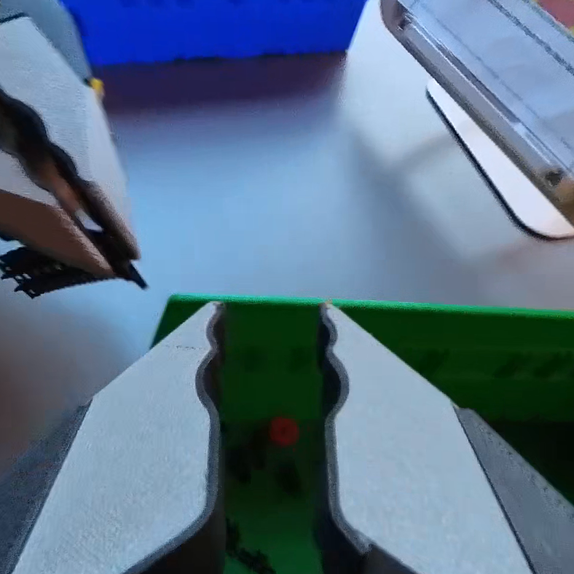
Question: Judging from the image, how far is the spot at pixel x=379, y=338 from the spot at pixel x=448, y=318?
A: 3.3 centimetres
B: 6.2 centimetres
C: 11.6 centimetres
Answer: A

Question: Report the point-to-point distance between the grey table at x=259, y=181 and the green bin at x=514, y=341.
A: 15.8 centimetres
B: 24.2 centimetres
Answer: B

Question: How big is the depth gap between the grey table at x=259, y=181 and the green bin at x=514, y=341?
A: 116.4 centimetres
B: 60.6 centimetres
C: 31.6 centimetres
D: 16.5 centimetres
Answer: D

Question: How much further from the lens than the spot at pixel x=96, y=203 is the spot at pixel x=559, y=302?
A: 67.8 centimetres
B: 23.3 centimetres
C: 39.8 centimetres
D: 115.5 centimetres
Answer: B

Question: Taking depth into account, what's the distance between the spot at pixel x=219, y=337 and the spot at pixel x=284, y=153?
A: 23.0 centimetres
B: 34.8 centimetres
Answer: B

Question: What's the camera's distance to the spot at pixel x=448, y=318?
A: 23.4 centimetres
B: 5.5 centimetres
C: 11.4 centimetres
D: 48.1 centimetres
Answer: A

